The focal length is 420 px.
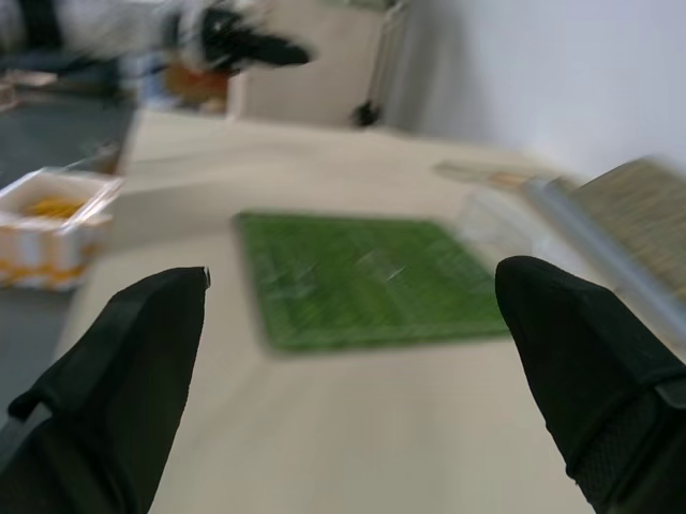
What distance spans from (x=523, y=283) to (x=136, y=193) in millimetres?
401

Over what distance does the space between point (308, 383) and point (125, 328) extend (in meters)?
0.19

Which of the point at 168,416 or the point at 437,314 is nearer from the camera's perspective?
the point at 168,416

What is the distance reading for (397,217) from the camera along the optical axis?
1.564 feet

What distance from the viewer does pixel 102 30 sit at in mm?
357

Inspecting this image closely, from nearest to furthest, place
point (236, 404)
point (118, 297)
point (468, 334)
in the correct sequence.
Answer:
point (118, 297)
point (236, 404)
point (468, 334)

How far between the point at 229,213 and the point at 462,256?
232 mm

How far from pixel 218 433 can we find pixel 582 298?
0.599 feet

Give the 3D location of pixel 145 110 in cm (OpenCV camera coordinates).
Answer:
(-31.3, -23.6, 68.2)

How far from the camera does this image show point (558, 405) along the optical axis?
77 mm

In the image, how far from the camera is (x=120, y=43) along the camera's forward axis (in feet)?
1.21

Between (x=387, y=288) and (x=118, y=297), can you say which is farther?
(x=387, y=288)

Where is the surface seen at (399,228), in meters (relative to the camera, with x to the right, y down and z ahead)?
(0.065, -0.029, 0.450)

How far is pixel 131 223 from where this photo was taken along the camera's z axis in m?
0.36

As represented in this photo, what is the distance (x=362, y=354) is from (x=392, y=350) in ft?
0.07

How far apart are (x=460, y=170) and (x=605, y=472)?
26.51 inches

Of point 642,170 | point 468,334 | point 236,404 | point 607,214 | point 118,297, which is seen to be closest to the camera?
point 118,297

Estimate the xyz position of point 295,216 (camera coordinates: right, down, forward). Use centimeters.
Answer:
(-4.3, -3.9, 42.6)

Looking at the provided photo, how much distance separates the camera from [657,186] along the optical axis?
584mm

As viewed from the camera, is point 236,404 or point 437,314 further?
point 437,314

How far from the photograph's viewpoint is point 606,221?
1.702 ft

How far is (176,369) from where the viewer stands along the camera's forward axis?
0.08m

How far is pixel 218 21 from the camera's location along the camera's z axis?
1.228ft
